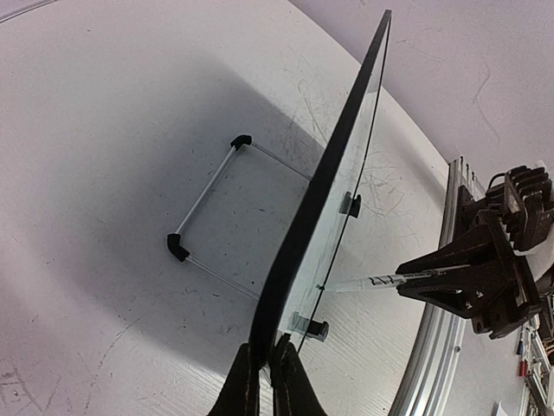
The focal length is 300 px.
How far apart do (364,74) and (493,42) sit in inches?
22.71

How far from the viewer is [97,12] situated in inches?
12.15

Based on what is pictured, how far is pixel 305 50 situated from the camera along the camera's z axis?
0.500m

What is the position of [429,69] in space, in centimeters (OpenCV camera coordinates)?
(35.1, -29.1, 53.6)

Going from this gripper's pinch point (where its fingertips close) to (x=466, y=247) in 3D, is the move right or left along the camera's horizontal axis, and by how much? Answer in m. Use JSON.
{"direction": "right", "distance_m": 0.148}

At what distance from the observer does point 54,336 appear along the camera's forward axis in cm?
16.8

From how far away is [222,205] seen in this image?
28.8 centimetres

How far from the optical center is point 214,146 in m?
0.312

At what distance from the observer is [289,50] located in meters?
0.472

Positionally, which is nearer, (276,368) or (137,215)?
(276,368)

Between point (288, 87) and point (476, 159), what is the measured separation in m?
0.507

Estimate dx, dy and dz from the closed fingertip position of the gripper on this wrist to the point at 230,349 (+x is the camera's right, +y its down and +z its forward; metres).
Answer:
(-0.034, 0.076, 0.139)

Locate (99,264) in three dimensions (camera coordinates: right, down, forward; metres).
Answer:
(-0.138, 0.051, 0.210)

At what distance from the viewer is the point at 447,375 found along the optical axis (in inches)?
12.90

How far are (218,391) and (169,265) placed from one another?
0.384ft

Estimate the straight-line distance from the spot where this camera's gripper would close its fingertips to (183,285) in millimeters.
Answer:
164

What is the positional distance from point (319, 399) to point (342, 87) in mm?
490

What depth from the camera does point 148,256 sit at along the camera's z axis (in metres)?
0.233

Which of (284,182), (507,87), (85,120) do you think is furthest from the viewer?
(507,87)

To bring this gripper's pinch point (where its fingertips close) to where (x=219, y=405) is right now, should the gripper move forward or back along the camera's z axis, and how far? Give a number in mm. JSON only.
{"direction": "back", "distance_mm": 35}

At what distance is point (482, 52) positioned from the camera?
44.6cm

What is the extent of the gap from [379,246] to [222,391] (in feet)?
1.155

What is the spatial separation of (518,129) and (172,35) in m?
0.717

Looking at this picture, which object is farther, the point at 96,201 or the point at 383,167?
the point at 383,167

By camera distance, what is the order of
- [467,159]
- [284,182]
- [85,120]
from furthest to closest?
[467,159] → [284,182] → [85,120]

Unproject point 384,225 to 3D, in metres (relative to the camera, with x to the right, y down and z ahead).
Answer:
(0.165, 0.033, 0.399)
